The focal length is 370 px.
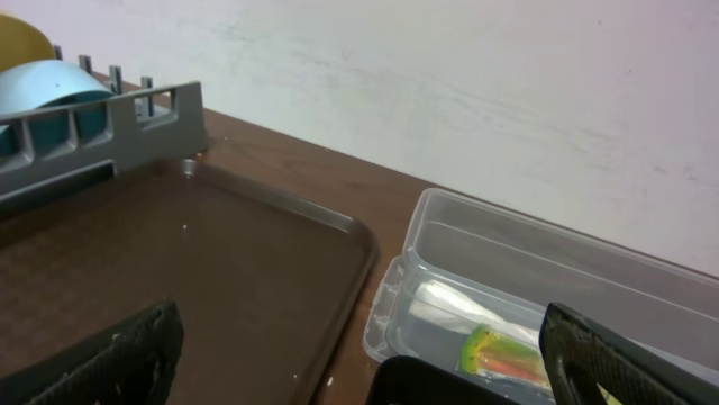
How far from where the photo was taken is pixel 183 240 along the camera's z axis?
1.171ft

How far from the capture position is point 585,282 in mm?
343

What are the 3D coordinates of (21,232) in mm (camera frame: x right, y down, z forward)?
(-292, 28, 315)

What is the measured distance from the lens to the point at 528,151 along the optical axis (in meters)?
0.556

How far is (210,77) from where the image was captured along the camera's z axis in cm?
65.9

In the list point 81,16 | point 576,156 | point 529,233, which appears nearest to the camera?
point 529,233

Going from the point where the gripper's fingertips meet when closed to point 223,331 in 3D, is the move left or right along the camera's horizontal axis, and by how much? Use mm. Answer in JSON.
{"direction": "left", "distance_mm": 103}

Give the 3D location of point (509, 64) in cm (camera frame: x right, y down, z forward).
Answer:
(21.9, -19.4, 51.8)

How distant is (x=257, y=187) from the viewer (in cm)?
45.9

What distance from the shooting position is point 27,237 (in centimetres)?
31.4

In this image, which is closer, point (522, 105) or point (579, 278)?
point (579, 278)

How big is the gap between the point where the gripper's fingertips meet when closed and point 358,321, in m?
0.237

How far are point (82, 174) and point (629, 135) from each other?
0.683 m

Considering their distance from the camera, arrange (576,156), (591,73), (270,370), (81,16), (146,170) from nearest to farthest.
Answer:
(270,370)
(146,170)
(591,73)
(576,156)
(81,16)

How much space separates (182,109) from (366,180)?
27.5 cm

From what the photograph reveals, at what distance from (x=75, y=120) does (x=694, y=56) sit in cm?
71.3

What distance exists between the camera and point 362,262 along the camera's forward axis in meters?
0.389

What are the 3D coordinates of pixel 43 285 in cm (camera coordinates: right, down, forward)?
(-24.1, 6.5, 27.8)

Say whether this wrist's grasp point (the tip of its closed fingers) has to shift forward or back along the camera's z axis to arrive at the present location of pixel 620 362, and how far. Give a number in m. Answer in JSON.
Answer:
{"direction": "back", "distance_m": 0.027}

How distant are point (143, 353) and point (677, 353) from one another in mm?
457

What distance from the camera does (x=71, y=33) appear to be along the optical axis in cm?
70.9

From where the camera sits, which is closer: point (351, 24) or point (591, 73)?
point (591, 73)

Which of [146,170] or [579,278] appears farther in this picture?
[146,170]

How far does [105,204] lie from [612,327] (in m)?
0.530

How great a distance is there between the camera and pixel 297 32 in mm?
585

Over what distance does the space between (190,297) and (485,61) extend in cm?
48.4

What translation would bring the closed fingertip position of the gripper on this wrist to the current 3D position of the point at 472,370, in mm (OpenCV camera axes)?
(89, 94, 181)
